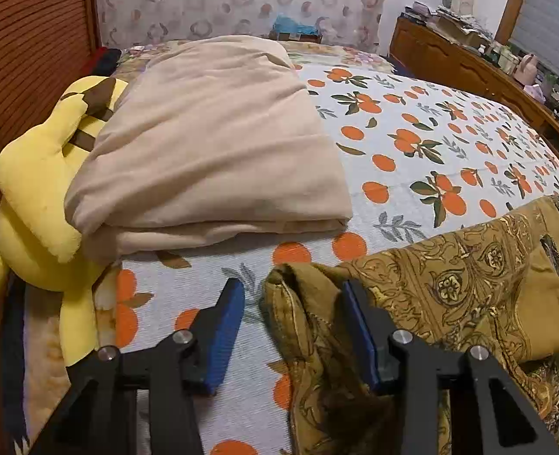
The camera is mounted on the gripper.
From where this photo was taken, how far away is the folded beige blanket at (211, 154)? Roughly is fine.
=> About 13 centimetres
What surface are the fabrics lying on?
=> They are on a surface covered with a white cloth that has an orange fruit and leaf print.
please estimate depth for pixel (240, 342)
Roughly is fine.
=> About 12 centimetres
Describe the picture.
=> Black gripper fingers are over a patterned brown cloth beside a folded beige cloth on a fruit-print cover, with a yellow plush toy at the left and a cluttered wooden surface in the background.
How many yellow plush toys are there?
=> There is one yellow plush toy.
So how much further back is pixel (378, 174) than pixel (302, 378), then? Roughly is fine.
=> About 9 centimetres
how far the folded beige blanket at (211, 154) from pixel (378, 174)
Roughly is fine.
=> About 12 centimetres
